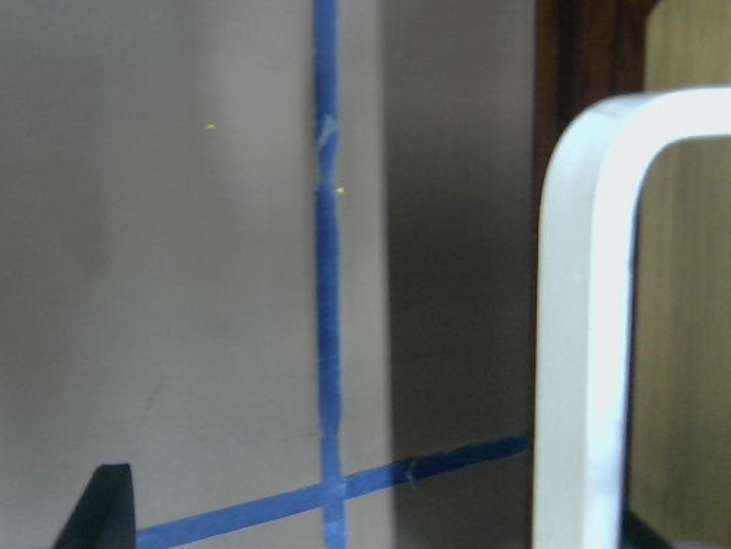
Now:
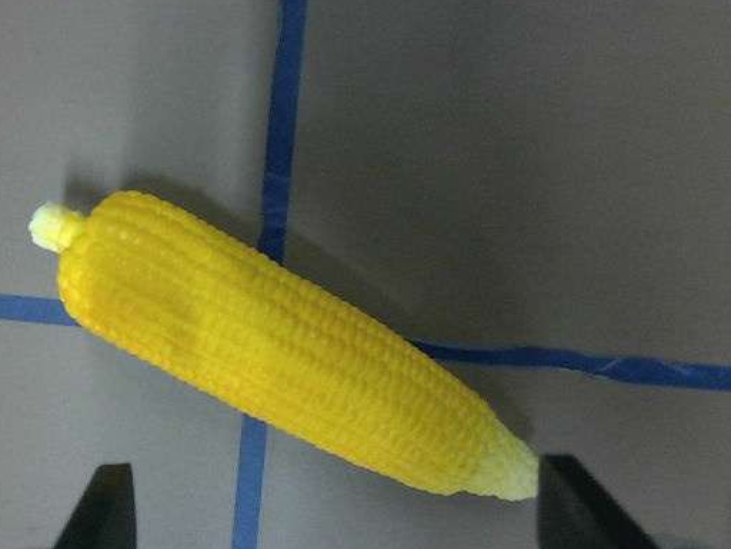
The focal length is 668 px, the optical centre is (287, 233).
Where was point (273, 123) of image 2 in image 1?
out of view
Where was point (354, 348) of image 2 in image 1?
out of view
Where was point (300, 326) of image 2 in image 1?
out of view
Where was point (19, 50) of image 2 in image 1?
out of view
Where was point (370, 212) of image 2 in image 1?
out of view
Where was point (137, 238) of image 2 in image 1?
out of view
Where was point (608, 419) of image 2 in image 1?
out of view
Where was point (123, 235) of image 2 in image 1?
out of view
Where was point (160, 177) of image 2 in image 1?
out of view
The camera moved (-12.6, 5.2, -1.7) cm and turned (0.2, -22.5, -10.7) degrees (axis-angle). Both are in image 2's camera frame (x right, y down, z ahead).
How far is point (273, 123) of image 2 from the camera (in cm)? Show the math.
Match in image 1: out of view, so can't triangulate
Estimated depth ≈ 26.2 cm
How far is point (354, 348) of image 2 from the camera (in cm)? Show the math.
Match in image 1: out of view, so can't triangulate
Estimated depth ≈ 23.6 cm
